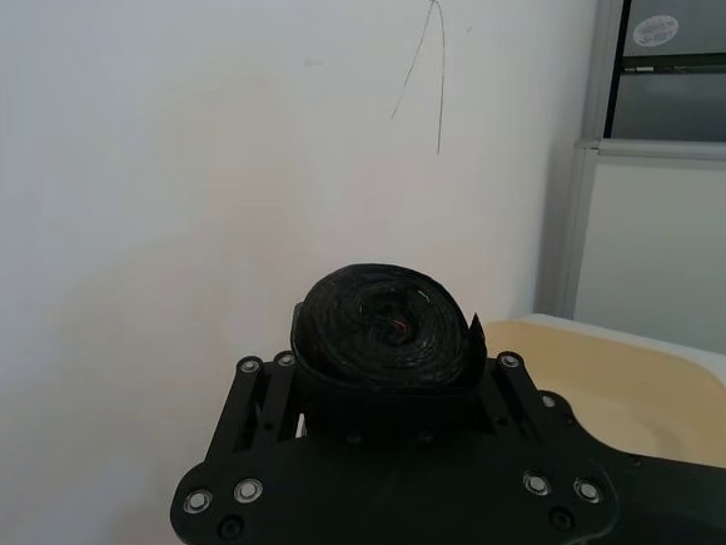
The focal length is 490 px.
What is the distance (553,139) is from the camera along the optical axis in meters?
0.774

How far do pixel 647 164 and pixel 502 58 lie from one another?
19.03 inches

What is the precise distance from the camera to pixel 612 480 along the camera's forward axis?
4.15 inches

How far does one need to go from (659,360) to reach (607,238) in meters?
0.426

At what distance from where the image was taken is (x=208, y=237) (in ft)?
0.722

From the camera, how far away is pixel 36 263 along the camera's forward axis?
0.519 feet

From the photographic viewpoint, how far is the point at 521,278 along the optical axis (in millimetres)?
767

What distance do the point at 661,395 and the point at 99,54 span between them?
577 millimetres

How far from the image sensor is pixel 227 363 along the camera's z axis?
24.2 cm

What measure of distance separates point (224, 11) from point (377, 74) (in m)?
0.126

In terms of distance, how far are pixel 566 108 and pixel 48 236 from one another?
826mm

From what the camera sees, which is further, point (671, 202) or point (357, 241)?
point (671, 202)

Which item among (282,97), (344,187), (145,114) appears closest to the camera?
(145,114)

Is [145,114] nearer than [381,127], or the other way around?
[145,114]

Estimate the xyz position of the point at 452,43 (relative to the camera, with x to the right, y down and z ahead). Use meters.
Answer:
(0.070, -0.180, 0.388)

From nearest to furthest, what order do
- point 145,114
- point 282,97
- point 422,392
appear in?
point 422,392 → point 145,114 → point 282,97

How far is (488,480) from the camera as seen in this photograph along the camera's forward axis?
0.098m

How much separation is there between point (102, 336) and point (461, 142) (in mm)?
354

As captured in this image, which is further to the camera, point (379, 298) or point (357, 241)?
point (357, 241)

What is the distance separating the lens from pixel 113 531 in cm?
19.5

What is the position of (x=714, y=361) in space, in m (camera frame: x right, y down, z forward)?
(0.512, 0.130, 0.711)

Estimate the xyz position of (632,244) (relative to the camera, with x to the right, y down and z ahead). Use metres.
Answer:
(0.482, -0.049, 0.876)

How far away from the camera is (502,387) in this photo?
140 millimetres
